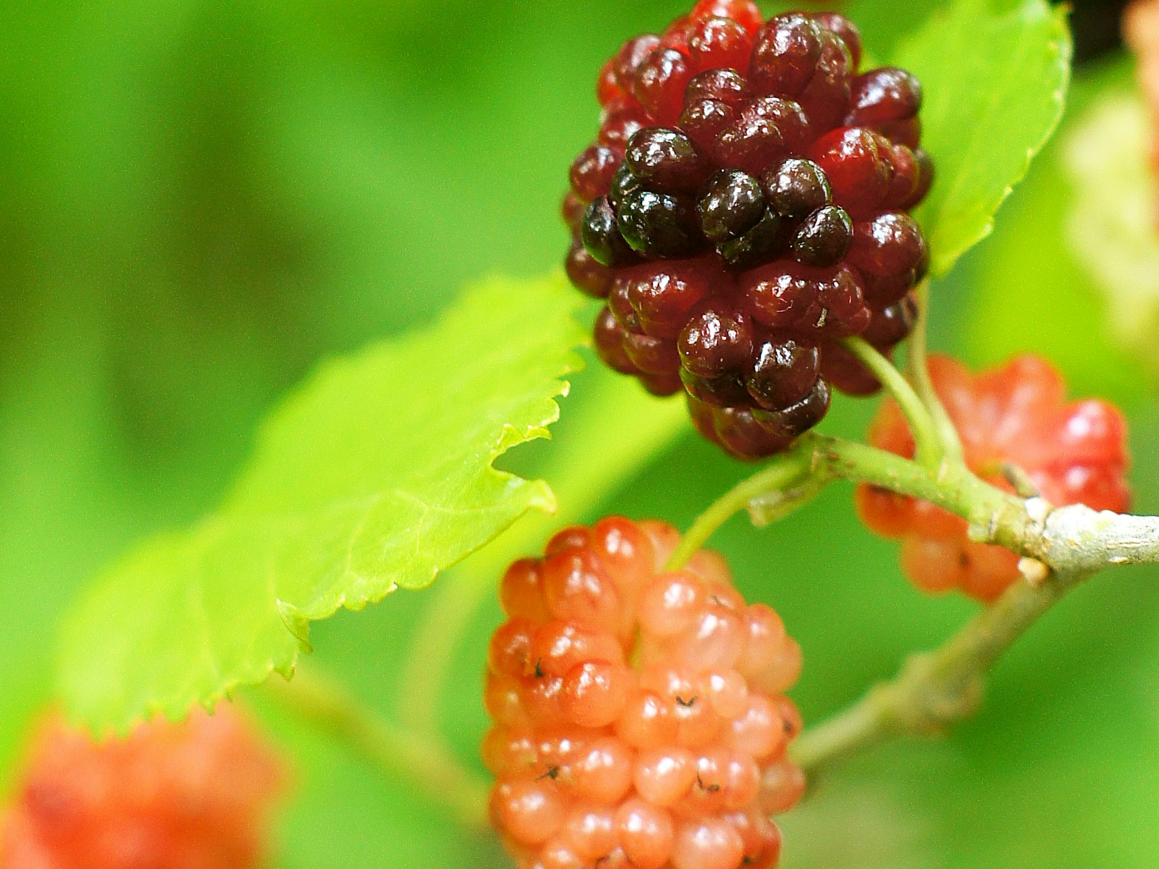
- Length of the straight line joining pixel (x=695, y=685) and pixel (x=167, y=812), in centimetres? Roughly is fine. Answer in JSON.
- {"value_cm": 6}
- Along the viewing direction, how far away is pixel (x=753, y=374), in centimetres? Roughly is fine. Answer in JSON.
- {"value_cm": 10}
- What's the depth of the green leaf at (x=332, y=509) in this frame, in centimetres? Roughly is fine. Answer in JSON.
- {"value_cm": 11}
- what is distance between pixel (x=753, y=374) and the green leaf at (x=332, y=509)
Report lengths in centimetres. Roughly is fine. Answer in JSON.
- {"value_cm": 2}
